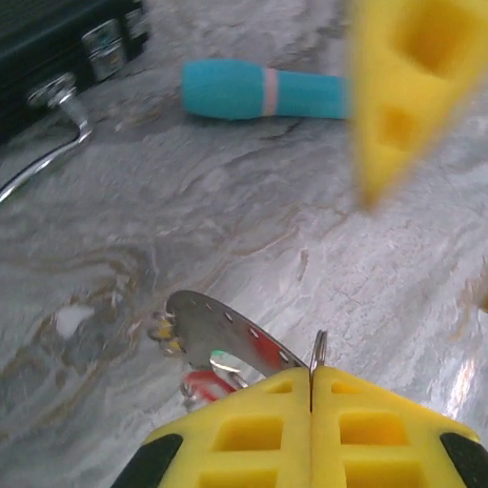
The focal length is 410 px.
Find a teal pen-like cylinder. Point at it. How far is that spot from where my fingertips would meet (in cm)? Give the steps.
Where the fingertips would meet: pixel (308, 391), depth ≈ 9.3 cm
Teal pen-like cylinder: pixel (261, 90), depth ≈ 31.1 cm
Ahead = object depth - fingertip depth = 31.1 - 9.3 = 21.8 cm
Right of the fingertips ≈ -3.3 cm
Down from the fingertips ≈ -14.4 cm
Distance = √(ahead² + right² + down²) = √(21.8² + (-3.3)² + (-14.4)²) = 26.3 cm
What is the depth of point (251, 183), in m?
0.313
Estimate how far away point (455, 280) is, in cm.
30.3
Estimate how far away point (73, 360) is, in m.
0.238
